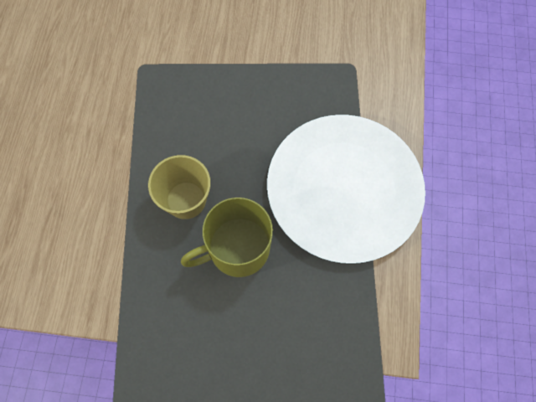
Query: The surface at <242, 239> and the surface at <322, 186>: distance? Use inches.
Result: 6.1
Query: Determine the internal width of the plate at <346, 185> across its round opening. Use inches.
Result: 9.6
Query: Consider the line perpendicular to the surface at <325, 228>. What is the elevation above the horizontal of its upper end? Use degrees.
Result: 89
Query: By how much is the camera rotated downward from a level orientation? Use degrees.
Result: 71
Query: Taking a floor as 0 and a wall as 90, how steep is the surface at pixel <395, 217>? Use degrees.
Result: 22
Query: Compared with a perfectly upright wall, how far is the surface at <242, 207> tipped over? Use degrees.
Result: 1
